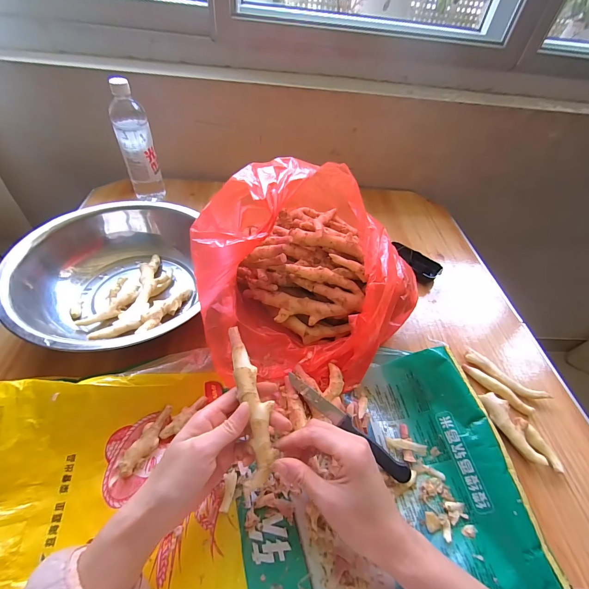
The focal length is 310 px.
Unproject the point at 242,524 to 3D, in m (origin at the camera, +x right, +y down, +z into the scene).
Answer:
(-0.052, 0.233, 0.313)

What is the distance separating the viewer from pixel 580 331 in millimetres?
1420

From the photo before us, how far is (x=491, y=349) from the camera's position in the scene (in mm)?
506

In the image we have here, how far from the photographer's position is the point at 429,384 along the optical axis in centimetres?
40.6

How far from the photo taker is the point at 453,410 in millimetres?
388

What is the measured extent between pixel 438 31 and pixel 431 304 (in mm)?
603

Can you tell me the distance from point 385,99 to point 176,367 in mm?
686

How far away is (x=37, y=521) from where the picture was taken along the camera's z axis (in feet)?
0.983

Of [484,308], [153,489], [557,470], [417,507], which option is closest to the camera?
[153,489]

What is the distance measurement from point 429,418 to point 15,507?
1.492ft

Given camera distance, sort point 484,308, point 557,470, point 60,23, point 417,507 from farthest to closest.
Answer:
point 60,23
point 484,308
point 557,470
point 417,507

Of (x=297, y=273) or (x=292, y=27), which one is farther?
(x=292, y=27)

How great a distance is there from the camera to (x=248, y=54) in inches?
25.96

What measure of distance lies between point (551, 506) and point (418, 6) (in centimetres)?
119.1

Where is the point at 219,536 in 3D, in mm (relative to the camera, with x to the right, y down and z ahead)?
(-73, 238, 304)

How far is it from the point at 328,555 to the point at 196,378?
23.8 cm

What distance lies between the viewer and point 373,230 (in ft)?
1.443

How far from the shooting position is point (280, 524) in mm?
318

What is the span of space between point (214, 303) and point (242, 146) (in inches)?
19.18

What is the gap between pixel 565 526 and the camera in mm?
347

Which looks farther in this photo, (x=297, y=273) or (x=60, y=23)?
(x=60, y=23)

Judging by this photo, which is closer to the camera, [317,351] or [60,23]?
[317,351]

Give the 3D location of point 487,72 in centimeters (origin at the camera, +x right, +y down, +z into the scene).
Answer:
(42.8, -49.3, 68.7)
